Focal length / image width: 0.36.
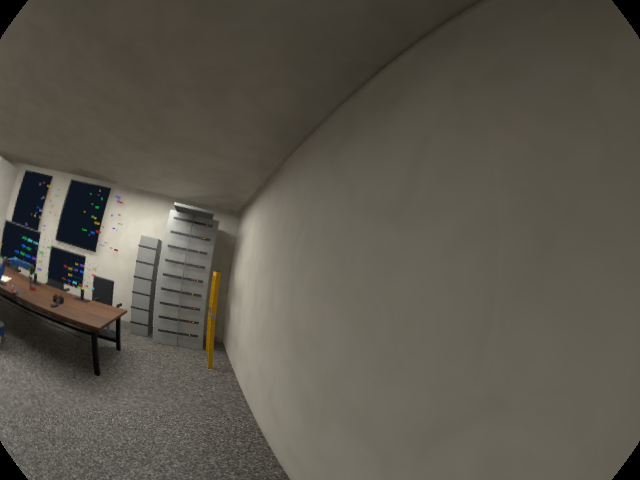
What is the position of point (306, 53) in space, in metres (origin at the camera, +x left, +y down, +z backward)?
(0.089, -1.234, -1.152)

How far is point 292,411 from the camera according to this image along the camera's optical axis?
1338mm

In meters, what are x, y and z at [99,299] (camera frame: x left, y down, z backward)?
(4.196, 1.132, -2.775)

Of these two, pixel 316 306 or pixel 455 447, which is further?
pixel 316 306

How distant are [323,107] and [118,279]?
17.367ft

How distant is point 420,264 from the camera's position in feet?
2.561

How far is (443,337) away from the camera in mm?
623

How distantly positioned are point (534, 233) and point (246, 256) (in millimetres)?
3651

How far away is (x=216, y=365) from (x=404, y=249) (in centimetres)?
389.9

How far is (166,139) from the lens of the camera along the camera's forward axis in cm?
220.3

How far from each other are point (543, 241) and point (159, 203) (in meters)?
5.842

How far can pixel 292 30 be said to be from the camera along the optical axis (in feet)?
3.174

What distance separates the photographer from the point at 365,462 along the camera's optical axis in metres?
0.679

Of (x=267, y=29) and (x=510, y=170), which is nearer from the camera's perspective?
(x=510, y=170)

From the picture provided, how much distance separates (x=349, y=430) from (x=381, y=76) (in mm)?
2073

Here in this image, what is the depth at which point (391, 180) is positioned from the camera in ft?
3.291

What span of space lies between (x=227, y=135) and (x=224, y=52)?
113.6 cm

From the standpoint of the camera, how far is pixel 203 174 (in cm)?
322.6

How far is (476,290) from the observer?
565mm

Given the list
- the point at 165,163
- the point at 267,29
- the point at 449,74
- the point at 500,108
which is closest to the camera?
the point at 500,108

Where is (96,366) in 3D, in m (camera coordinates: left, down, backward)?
(2.802, 1.586, -1.529)

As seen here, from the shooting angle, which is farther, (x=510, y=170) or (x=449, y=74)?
(x=449, y=74)

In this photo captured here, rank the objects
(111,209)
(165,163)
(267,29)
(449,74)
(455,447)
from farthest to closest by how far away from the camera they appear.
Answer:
(111,209), (165,163), (267,29), (449,74), (455,447)
